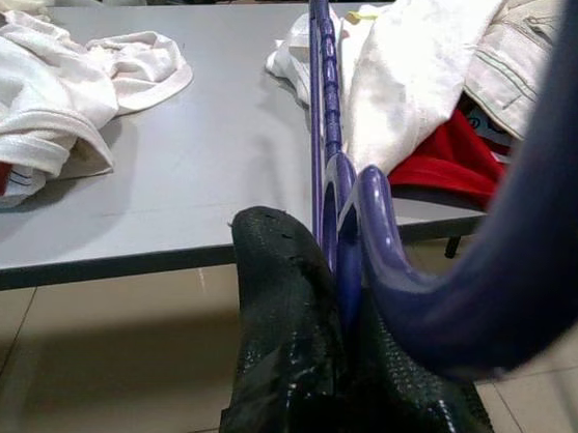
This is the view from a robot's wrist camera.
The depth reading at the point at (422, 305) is 57 millimetres.
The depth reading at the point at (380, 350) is 63 millimetres.
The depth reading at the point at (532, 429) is 869 millimetres.
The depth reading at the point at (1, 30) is 367 millimetres.
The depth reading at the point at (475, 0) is 327 millimetres.
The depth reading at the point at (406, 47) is 313 millimetres.
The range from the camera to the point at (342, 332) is 72 millimetres.
